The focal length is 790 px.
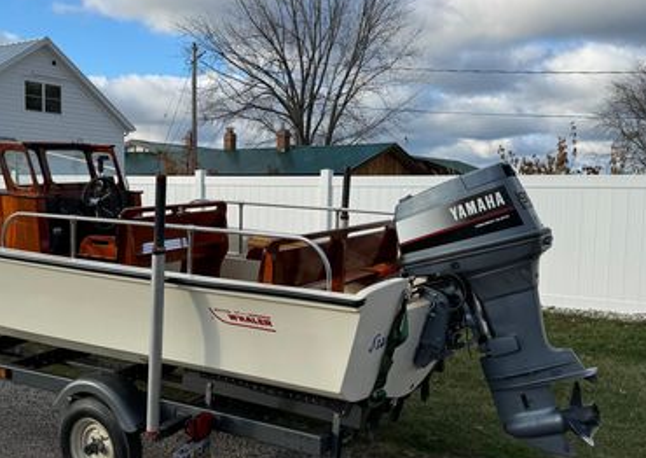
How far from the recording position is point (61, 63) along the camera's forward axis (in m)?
26.6

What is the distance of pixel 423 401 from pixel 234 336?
2.00 metres

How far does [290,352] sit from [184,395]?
142 cm

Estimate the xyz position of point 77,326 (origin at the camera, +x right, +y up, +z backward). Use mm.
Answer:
(-1372, -542, -4352)

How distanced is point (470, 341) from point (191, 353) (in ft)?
4.71

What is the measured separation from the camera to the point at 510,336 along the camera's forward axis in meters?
3.90

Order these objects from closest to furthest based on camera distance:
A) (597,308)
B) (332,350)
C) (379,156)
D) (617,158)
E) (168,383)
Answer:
(332,350), (168,383), (597,308), (617,158), (379,156)

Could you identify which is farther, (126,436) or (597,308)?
(597,308)

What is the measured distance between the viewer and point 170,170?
23.2 meters

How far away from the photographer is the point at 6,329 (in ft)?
15.3

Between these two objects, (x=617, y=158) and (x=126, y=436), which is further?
(x=617, y=158)

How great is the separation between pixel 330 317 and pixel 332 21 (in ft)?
94.7

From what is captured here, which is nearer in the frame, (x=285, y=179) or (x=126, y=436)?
(x=126, y=436)

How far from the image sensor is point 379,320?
11.9 feet

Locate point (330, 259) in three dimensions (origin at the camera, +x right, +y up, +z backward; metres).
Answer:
(0.04, -0.17, -4.42)

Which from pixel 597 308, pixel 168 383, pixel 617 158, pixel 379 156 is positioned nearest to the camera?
pixel 168 383

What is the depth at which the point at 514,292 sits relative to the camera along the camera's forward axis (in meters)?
3.90

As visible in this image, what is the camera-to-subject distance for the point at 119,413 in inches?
161

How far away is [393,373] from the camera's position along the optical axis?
4.02m

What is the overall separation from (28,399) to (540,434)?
12.7 ft

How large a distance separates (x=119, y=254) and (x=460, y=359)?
3821mm

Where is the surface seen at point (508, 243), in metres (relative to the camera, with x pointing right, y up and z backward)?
(0.88, -0.07, -3.83)

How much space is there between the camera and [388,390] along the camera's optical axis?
405 centimetres
